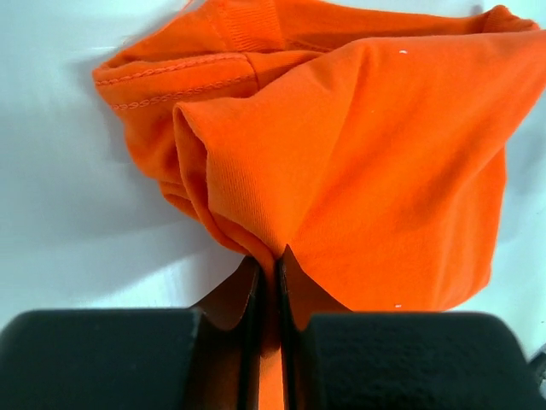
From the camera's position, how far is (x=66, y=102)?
11.6 centimetres

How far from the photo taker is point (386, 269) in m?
0.187

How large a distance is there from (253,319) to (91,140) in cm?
9.5

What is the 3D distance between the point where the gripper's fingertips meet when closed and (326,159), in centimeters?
4.9

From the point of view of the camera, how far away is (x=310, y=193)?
0.467ft

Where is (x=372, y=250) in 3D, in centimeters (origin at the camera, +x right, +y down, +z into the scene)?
(5.6, 1.9, 18.0)

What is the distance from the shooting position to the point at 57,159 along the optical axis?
0.394ft

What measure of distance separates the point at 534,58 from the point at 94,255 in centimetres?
24.2

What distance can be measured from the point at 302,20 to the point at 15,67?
104 millimetres

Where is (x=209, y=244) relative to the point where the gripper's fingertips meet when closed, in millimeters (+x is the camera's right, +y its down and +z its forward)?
(-26, -3, 10)

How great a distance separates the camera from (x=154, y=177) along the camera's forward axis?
0.128m

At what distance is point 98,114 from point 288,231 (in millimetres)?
82

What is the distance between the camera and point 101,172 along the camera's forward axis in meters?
0.128

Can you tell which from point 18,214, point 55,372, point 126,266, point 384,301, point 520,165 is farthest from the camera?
point 520,165

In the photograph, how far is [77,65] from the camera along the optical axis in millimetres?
114

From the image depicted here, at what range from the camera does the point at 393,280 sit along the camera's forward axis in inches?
7.52

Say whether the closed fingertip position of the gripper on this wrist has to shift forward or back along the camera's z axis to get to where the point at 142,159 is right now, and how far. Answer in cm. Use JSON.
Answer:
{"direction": "back", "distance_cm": 2.5}

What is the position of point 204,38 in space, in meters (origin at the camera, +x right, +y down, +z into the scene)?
(-0.022, -0.063, 0.118)

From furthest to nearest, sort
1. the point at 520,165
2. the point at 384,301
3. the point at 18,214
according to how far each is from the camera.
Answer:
the point at 520,165 > the point at 384,301 > the point at 18,214

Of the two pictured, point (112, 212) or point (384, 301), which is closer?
point (112, 212)

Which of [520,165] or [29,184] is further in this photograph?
[520,165]

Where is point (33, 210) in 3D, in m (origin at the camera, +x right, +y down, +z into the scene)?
(-0.084, -0.002, 0.122)

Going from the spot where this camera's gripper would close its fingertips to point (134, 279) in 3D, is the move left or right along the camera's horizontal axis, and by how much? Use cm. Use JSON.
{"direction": "left", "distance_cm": 5.7}

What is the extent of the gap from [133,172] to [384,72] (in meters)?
0.116

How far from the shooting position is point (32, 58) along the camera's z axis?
10.8 centimetres

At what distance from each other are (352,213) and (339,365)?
5.64 inches
